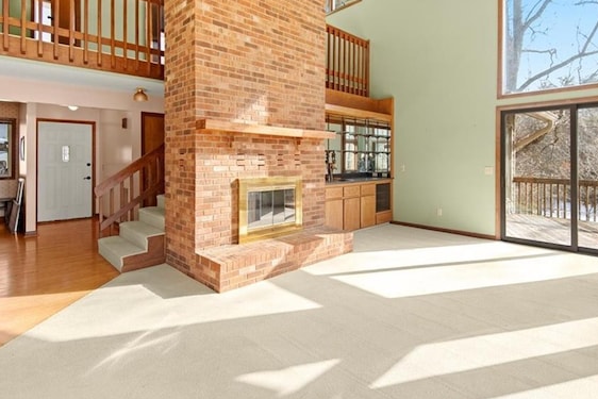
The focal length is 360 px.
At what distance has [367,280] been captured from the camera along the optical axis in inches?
146

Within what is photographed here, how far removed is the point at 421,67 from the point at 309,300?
502 cm

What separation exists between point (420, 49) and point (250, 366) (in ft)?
20.0

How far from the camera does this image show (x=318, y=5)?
4.80 m

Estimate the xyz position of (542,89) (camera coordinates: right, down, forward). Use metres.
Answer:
(3.45, -1.55, 4.97)

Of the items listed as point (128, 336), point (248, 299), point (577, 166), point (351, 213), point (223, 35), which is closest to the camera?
point (128, 336)

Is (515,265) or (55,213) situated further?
(55,213)

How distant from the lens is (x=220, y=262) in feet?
11.1

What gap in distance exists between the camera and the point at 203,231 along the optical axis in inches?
147

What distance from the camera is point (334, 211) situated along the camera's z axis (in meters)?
5.83

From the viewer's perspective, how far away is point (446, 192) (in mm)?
6137

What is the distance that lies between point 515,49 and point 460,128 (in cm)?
136

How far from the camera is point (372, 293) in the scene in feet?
11.0

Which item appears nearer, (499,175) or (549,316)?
(549,316)

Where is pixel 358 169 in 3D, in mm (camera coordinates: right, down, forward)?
(1131, -570, 6792)

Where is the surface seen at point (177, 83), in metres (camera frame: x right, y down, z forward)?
(-1.33, -1.27, 3.91)

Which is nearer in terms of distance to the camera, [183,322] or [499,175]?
[183,322]

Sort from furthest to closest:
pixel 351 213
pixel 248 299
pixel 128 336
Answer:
pixel 351 213 > pixel 248 299 > pixel 128 336

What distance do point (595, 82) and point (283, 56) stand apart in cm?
403

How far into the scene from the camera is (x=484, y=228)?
5.66 meters

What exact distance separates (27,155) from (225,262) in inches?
178

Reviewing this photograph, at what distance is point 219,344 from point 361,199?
4336mm

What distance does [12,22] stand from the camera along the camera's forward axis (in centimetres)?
367
